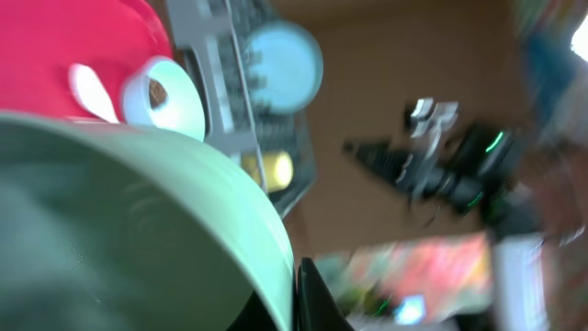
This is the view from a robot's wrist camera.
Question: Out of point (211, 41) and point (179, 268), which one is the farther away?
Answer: point (211, 41)

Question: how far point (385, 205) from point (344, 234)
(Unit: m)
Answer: 0.182

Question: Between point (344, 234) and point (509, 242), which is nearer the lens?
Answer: point (509, 242)

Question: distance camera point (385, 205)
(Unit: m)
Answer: 1.059

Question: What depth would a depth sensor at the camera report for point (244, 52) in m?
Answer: 0.640

